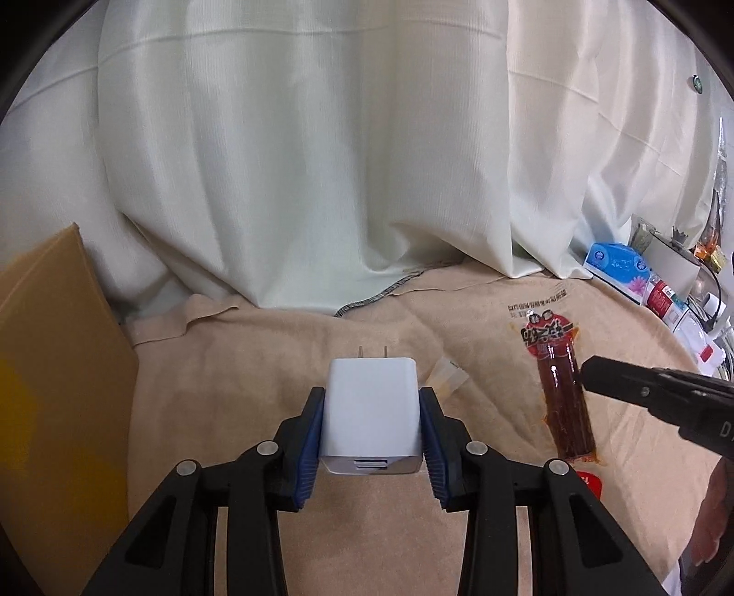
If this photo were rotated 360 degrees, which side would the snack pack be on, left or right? Right.
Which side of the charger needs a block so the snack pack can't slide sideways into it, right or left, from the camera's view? Right.
